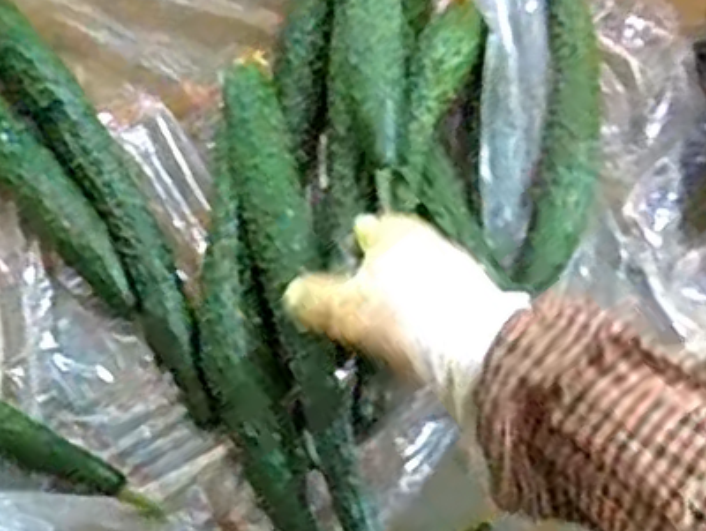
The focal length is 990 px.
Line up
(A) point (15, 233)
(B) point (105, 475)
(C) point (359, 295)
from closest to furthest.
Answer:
1. (C) point (359, 295)
2. (B) point (105, 475)
3. (A) point (15, 233)

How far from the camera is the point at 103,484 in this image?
1.800 feet

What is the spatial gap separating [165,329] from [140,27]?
0.216 m

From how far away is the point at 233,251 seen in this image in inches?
22.66

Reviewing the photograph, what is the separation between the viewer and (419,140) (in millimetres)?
588

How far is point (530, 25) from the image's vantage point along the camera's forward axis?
0.615m

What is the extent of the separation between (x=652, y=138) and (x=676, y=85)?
1.97 inches

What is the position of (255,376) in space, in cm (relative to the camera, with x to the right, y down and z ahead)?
(-5.4, 6.2, 54.9)

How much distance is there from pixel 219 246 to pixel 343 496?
0.166 m

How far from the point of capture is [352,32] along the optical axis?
0.593 metres

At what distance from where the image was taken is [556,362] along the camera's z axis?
36.7 centimetres

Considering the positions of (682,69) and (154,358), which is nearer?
(154,358)

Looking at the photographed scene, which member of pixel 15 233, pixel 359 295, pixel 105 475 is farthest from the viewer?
pixel 15 233

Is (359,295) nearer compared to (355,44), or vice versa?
(359,295)

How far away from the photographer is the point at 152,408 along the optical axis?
573 millimetres

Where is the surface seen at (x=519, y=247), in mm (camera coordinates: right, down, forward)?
(101, -10, 596)

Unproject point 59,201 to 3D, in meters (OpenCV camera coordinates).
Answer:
(-0.174, -0.036, 0.602)

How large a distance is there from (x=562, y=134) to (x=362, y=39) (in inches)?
5.35

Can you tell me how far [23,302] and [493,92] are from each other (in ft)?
1.017

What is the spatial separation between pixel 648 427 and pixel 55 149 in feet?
1.334

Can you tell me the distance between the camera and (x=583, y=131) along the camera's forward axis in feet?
2.048

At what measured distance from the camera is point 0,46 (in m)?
0.635
